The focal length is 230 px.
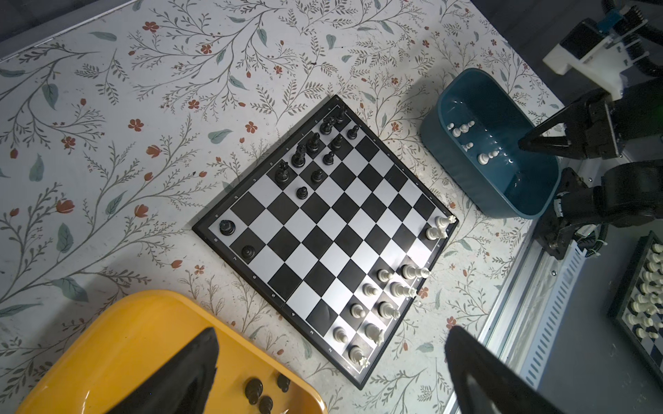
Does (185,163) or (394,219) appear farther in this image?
(394,219)

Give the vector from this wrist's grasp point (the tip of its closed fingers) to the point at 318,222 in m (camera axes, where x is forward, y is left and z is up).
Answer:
(0.231, 0.018, 0.030)

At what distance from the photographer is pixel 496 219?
0.433 m

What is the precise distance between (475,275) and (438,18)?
50.9 centimetres

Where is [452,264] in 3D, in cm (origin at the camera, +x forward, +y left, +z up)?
(38.8, -20.2, -9.1)

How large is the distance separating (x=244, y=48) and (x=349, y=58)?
0.587 ft

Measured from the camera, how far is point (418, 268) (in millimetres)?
317

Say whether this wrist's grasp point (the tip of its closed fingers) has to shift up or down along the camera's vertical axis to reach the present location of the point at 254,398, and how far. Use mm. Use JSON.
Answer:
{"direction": "down", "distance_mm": 143}

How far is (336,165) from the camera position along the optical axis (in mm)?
351

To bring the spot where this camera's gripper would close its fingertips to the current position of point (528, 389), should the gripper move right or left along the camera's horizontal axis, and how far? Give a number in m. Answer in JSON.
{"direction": "right", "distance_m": 0.055}

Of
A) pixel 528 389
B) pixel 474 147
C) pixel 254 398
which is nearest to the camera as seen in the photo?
pixel 528 389

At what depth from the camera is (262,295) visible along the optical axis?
28.7 centimetres

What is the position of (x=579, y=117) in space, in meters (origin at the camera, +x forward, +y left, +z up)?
(0.287, -0.307, 0.104)

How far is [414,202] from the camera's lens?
14.74 inches

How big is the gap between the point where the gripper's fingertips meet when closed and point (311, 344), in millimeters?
243

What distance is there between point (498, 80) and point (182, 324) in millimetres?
718

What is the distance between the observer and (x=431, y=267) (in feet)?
1.171

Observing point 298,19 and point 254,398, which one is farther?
point 298,19

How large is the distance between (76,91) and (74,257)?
0.641ft

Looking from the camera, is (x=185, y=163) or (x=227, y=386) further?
(x=185, y=163)

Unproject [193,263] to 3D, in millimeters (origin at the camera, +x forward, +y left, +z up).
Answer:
(289, 171, -66)

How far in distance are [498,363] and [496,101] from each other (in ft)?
1.612

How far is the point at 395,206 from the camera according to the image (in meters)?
0.363

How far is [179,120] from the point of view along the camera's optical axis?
0.319 meters

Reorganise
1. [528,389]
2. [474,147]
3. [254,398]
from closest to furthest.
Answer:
[528,389], [254,398], [474,147]

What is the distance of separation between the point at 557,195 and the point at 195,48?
0.703 m

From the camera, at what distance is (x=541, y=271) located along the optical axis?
1.427 ft
